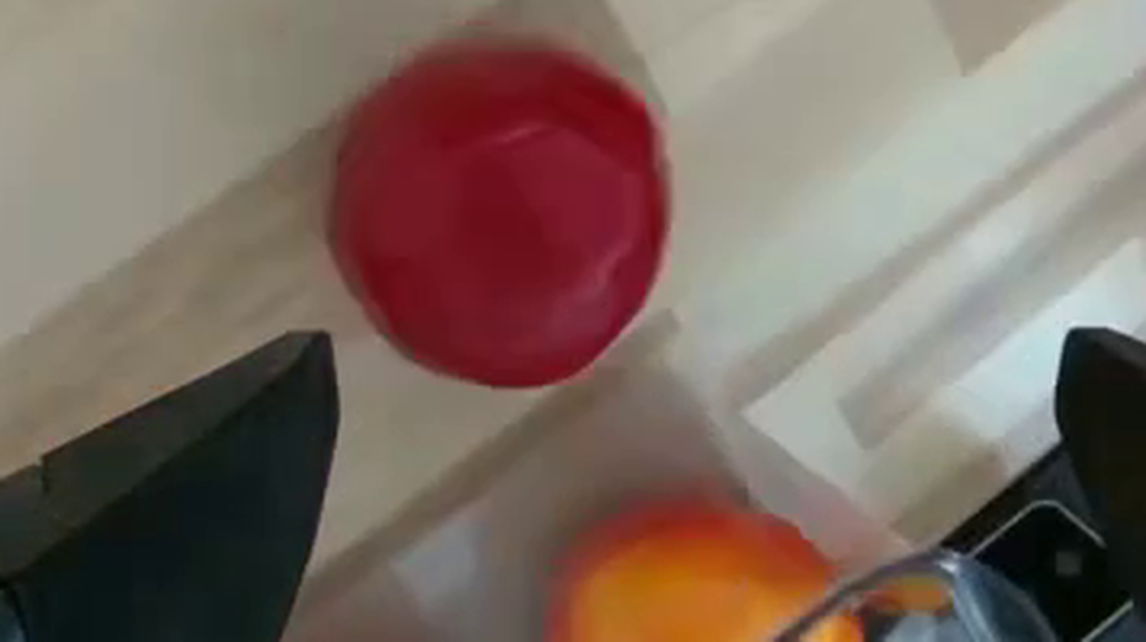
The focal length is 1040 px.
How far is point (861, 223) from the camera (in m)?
0.278
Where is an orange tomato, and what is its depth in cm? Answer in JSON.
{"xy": [698, 572], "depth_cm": 23.6}
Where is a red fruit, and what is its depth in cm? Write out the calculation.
Pixel: (499, 197)
Endpoints: (469, 377), (529, 46)
Size in pixels = sqrt((529 - 469)^2 + (377 - 46)^2) = 336 px
Physical size ≈ 6.2 cm
Depth = focal length * physical size / size in pixels = 1040 * 6.2 / 336 = 19.2 cm
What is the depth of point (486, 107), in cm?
18.3
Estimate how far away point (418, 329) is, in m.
0.182
